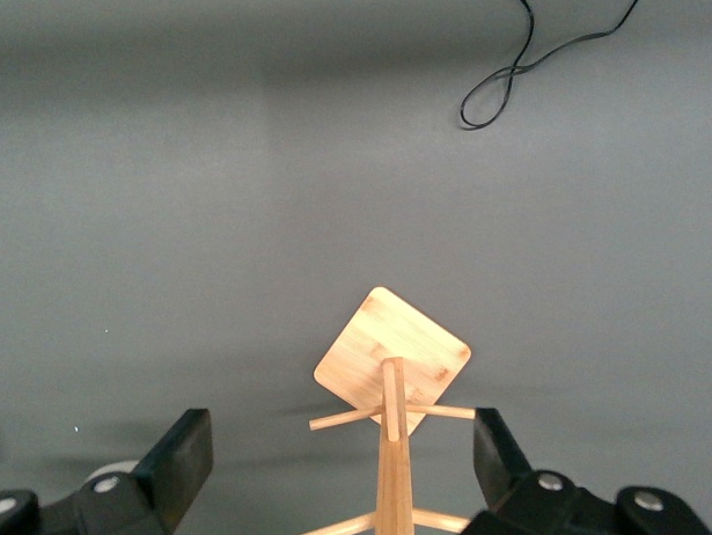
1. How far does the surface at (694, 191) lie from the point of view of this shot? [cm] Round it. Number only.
56
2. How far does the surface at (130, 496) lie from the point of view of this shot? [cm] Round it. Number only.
10
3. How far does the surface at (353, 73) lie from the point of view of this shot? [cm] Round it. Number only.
57
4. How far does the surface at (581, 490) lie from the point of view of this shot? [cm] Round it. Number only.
10
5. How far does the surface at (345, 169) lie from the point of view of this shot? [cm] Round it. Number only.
59
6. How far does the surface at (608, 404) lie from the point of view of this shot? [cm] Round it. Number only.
61
